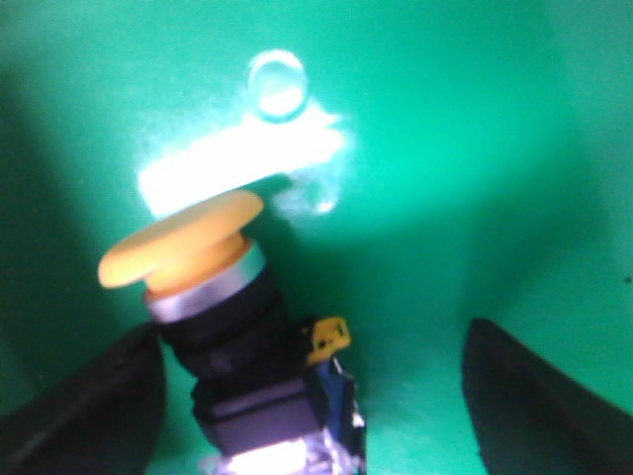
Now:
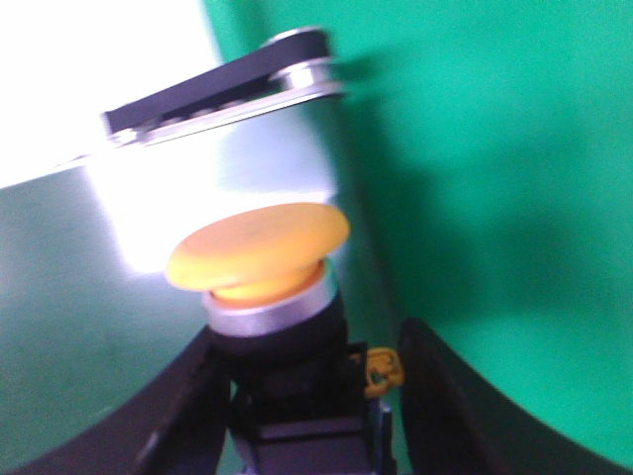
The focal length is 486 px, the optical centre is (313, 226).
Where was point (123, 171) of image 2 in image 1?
out of view
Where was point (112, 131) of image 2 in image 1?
out of view
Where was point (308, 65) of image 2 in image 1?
out of view
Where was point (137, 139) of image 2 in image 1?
out of view
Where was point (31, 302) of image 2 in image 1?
out of view
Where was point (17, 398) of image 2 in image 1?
out of view
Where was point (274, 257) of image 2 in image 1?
moved
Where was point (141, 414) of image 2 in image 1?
on the gripper
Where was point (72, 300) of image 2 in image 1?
out of view
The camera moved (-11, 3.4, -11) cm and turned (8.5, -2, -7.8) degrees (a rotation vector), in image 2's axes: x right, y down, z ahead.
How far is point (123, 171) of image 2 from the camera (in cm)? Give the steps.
In image 1: out of view, so can't triangulate
Estimated depth ≈ 20.3 cm
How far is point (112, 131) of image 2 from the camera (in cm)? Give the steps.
In image 1: out of view, so can't triangulate
Estimated depth ≈ 22.2 cm
